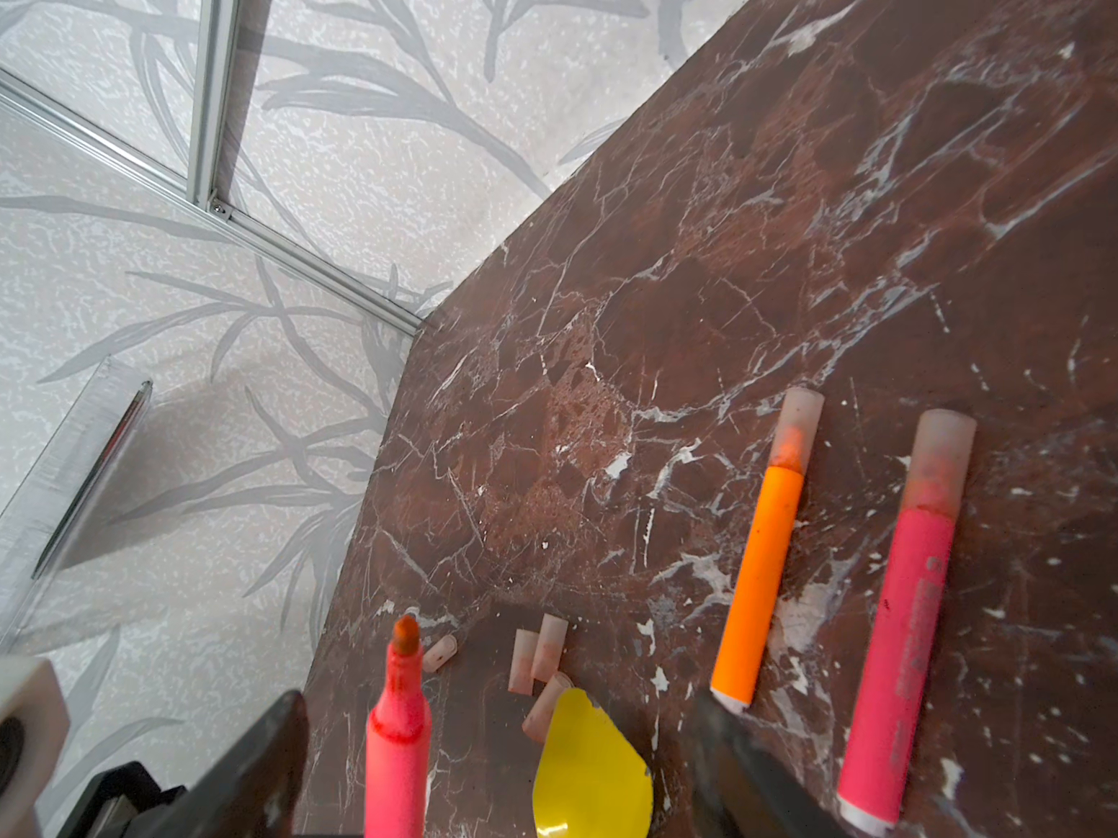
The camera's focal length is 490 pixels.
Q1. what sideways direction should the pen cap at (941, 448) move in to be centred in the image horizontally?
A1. Left

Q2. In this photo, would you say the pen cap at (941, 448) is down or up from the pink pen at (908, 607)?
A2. Up

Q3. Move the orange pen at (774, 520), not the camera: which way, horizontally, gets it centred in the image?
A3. Left

